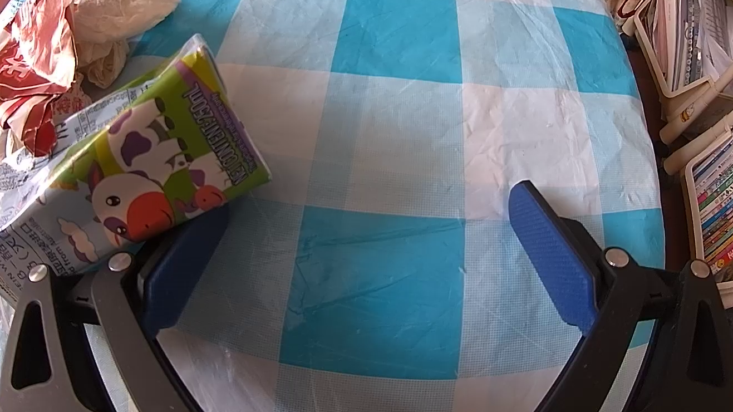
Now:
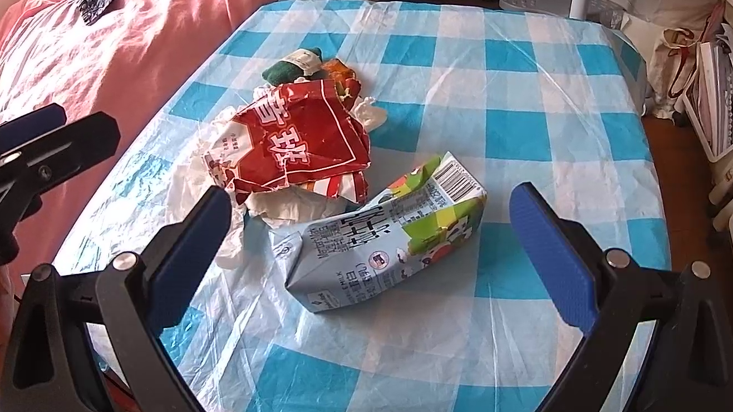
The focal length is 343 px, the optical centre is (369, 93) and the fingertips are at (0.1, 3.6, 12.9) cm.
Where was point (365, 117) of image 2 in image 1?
[136, 9]
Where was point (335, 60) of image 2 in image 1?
out of view
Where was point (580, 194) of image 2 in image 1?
[516, 153]
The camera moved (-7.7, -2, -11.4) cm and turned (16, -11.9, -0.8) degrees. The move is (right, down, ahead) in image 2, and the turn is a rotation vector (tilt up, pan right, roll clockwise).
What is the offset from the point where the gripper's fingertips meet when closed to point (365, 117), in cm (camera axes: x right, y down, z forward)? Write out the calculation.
Match in image 1: (136, 9)
Lens distortion: too large to triangulate
Depth by eye ≈ 27.3 cm
Right of the camera = (x - centre x) × depth / focal length = (365 - 369) × 27.3 / 343 = -0.3 cm
Down from the camera = (y - centre y) × depth / focal length = (117 - 93) × 27.3 / 343 = 1.9 cm
Offset = (right, down, depth) - fingertips = (-0.3, 1.9, 27.3) - (0.1, 3.6, 12.9) = (-0.4, -1.7, 14.4) cm
Between the fingers? no
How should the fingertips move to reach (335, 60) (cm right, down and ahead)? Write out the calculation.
Match in image 1: out of view, so can't triangulate
Depth by eye ≈ 35.3 cm
Right of the camera = (x - centre x) × depth / focal length = (335 - 369) × 35.3 / 343 = -3.5 cm
Down from the camera = (y - centre y) × depth / focal length = (60 - 93) × 35.3 / 343 = -3.4 cm
Offset = (right, down, depth) - fingertips = (-3.5, -3.4, 35.3) - (0.1, 3.6, 12.9) = (-3.6, -7.0, 22.4) cm
Between the fingers? no
